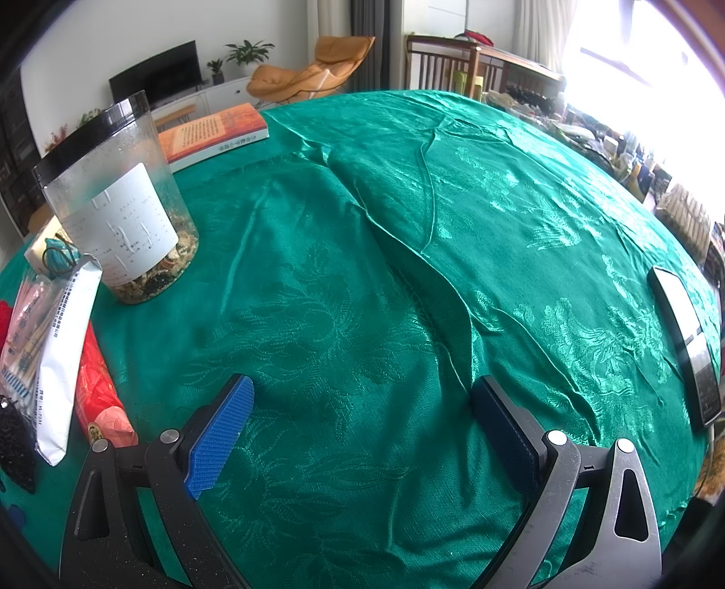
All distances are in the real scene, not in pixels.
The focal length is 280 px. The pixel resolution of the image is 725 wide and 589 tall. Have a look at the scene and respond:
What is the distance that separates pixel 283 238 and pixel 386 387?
114mm

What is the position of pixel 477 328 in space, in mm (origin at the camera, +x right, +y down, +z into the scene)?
(59, 14, 130)

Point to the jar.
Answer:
(123,204)

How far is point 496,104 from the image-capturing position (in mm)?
580

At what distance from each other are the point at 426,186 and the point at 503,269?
0.10 m

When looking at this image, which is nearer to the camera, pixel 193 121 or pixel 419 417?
pixel 419 417

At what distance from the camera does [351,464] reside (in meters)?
0.10

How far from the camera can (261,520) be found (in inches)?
3.13

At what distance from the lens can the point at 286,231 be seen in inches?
7.04

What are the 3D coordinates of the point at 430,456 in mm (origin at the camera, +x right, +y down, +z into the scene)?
(28, 62, 96)

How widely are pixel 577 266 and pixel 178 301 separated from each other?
0.27 metres

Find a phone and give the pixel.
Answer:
(684,340)

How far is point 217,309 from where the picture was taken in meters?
0.14

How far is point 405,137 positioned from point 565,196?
18.9cm

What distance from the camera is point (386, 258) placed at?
160mm

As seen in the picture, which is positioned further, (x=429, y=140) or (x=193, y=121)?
(x=193, y=121)

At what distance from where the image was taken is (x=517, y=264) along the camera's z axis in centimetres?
15.7

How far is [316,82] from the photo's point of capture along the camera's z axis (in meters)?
1.27

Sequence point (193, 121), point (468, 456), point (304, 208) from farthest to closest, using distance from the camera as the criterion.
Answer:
point (193, 121) → point (304, 208) → point (468, 456)
